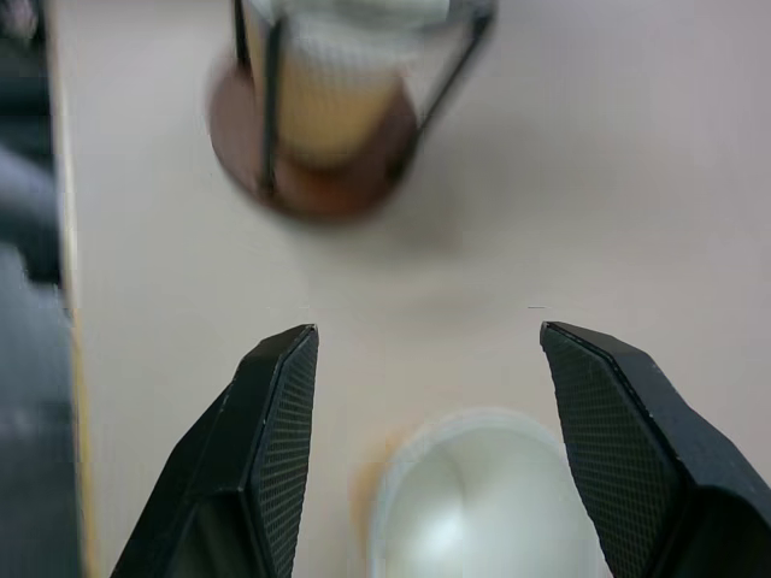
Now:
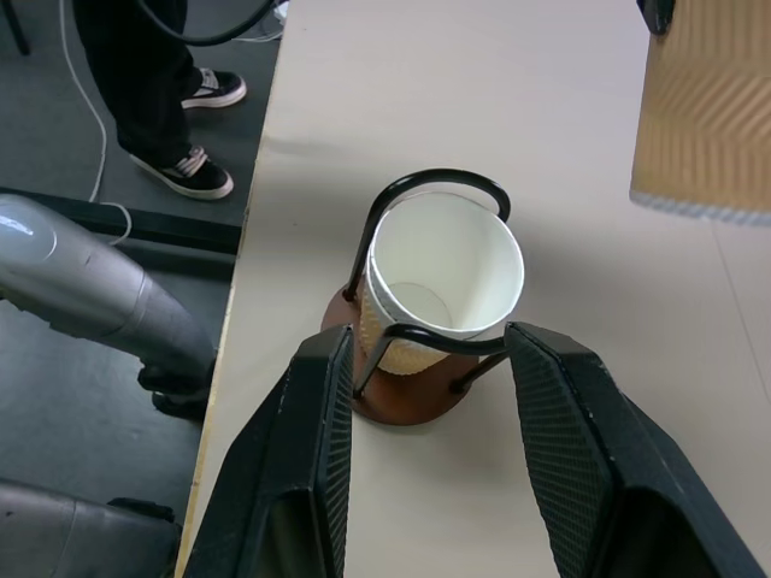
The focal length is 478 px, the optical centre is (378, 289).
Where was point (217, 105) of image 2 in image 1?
out of view
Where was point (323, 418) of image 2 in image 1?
on the gripper
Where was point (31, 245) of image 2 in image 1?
out of view
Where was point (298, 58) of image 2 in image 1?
out of view
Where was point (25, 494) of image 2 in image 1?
out of view
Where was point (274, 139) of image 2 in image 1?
out of view
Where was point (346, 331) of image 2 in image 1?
on the gripper
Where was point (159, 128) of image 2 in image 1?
out of view
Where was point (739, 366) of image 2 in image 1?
[694, 109]
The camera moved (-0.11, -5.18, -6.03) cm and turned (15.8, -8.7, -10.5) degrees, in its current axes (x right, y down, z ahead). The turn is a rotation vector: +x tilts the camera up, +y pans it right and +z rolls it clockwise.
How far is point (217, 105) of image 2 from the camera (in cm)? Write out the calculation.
In image 1: out of view, so can't triangulate
Depth ≈ 130.5 cm
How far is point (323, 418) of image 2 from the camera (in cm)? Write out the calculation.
In image 1: it moves with the camera, so can't triangulate
Depth ≈ 6.7 cm
